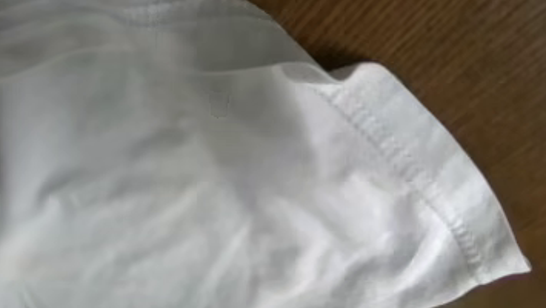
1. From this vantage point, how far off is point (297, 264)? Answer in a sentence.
The z-distance from the camera to point (297, 264) is 8.0 inches.
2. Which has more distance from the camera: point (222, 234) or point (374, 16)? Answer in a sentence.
Comparing point (222, 234) and point (374, 16), the more distant object is point (222, 234).
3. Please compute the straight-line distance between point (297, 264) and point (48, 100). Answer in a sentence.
The distance separating point (297, 264) and point (48, 100) is roughly 4.4 inches.
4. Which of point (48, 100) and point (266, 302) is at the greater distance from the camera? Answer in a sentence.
Depth comparison of point (48, 100) and point (266, 302): the farther is point (266, 302).
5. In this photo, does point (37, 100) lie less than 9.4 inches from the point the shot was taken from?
yes
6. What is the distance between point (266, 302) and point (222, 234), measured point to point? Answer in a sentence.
The straight-line distance between point (266, 302) and point (222, 234) is 1.6 inches.
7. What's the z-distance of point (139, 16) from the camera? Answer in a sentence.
The range from the camera to point (139, 16) is 6.0 inches.
